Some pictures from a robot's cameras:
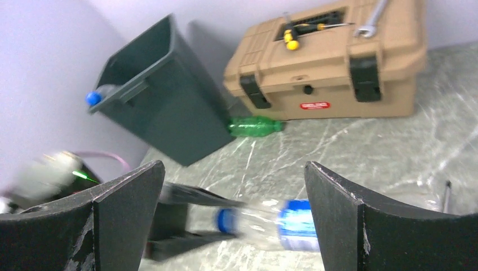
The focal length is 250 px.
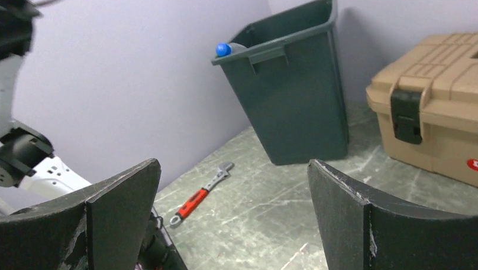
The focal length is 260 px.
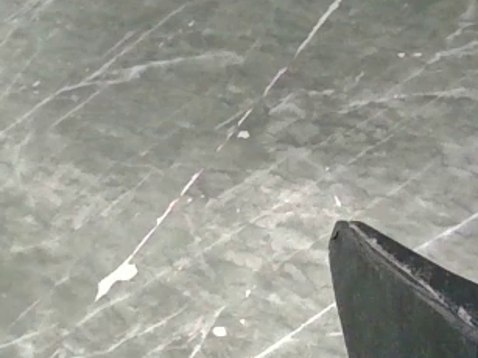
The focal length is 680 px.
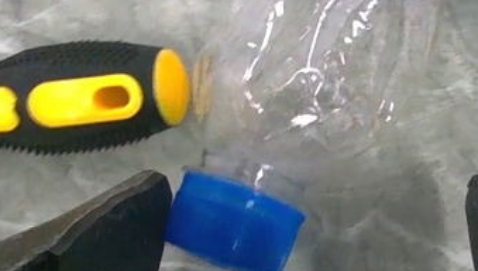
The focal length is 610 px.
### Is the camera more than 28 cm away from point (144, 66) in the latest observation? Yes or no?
no

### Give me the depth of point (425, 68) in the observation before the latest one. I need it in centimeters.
roughly 46.8 cm

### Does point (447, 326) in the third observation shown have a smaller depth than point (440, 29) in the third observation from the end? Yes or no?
yes

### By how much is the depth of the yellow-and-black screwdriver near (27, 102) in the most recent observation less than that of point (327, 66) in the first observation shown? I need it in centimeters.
33.5 cm

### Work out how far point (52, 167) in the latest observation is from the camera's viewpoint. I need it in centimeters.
roughly 19.1 cm

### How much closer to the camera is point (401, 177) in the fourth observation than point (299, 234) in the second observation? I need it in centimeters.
35.7 cm

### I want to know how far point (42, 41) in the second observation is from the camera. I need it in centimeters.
roughly 62.8 cm

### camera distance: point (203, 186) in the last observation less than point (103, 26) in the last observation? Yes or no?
yes

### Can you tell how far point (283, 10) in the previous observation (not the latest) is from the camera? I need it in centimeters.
roughly 53.3 cm

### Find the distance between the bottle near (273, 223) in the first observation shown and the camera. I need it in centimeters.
roughly 25.6 cm

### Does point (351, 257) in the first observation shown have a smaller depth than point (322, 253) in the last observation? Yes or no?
yes

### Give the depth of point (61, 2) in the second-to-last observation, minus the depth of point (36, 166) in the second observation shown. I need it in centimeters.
16.0 cm

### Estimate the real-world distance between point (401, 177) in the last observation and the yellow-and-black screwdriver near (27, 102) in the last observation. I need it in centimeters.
roughly 10.1 cm

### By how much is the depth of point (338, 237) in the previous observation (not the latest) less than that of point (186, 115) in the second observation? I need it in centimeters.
71.9 cm

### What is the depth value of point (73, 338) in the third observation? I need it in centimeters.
roughly 43.5 cm

